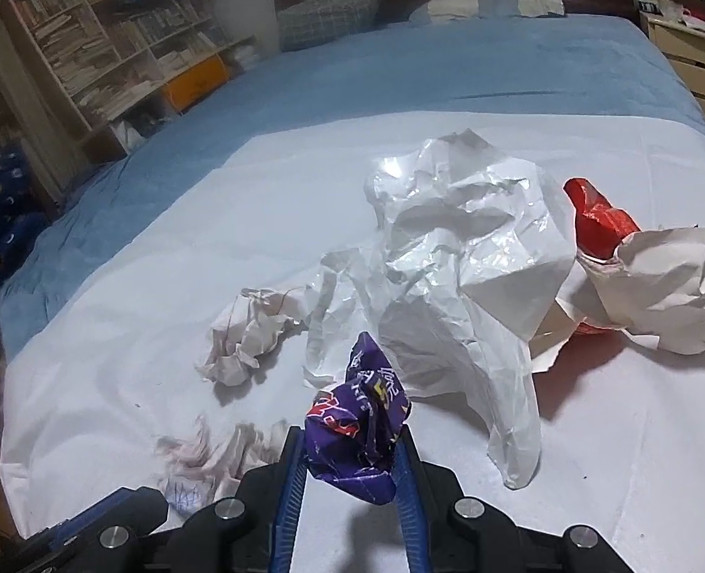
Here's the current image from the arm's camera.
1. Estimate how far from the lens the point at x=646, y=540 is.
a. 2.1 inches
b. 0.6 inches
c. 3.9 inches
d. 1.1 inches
c. 3.9 inches
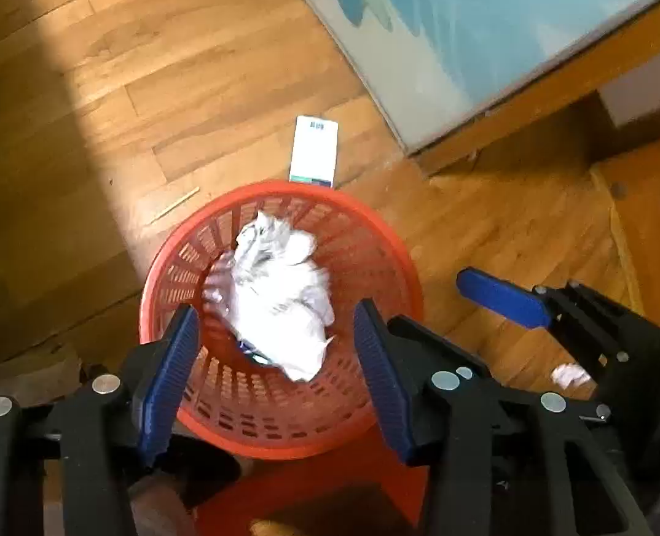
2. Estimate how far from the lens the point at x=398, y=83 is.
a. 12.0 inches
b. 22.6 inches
b. 22.6 inches
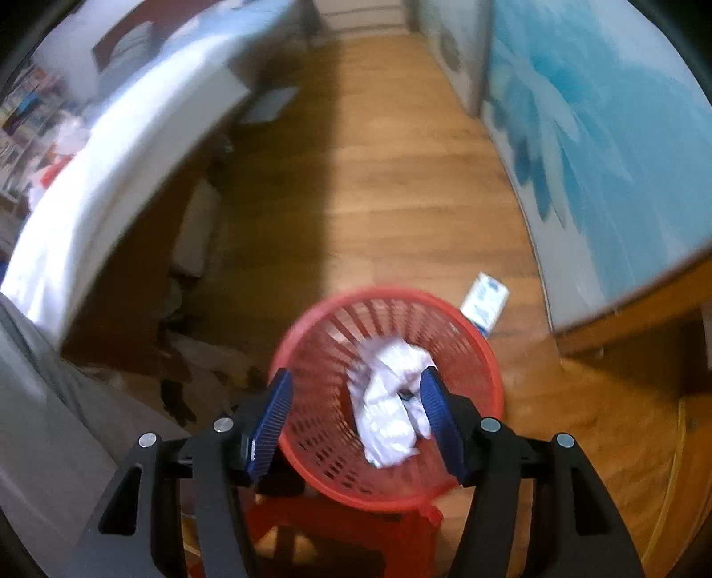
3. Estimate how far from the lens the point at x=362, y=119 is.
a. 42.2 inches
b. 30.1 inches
b. 30.1 inches
